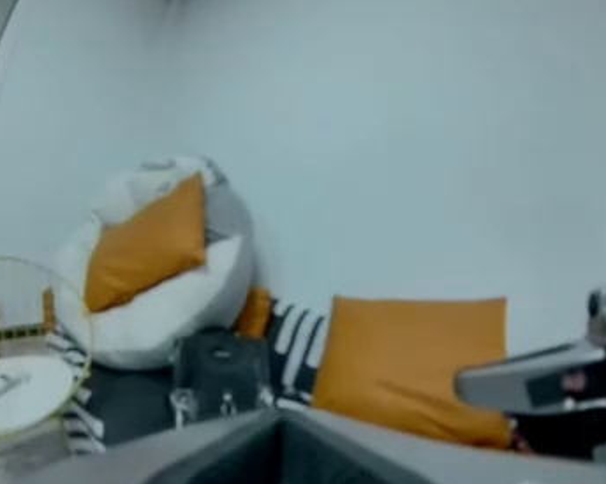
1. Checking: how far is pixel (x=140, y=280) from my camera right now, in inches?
26.9 in.
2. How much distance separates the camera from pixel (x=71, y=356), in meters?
0.677 m.
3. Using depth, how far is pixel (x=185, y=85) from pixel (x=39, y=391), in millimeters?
1667 mm.
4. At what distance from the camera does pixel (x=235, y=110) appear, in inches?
48.0 in.
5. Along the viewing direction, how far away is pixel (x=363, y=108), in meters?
0.929 m.
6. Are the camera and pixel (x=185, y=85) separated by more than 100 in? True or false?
False.
